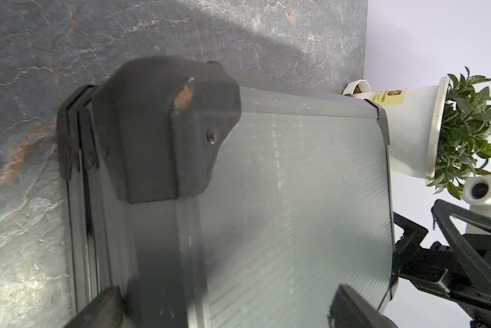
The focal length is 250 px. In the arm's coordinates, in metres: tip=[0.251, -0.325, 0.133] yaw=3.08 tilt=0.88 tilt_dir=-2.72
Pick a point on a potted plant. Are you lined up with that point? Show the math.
Potted plant: pixel (469, 130)
Going straight down, the gripper lands at: (215, 296)
Offset right in the image ≈ 0.408 m
Offset up in the image ≈ 0.062 m
Image right, in the arm's axes = (cos(yaw), sin(yaw)) = (cos(3.08), sin(3.08)) = (-0.998, 0.062)
Image up, in the arm's axes = (-sin(yaw), cos(yaw)) = (-0.062, -0.998)
Move = offset right · image right + offset up · image up = 0.408 · (-0.998, 0.062) + 0.062 · (-0.062, -0.998) = (-0.411, -0.037) m
Target = tip + move = (0.251, -0.325) + (-0.411, -0.037) = (-0.160, -0.362) m
Distance to move = √((-0.411)² + (-0.037)²) = 0.413 m
Lined up (within 0.02 m)? 0.413 ≥ 0.02, so no
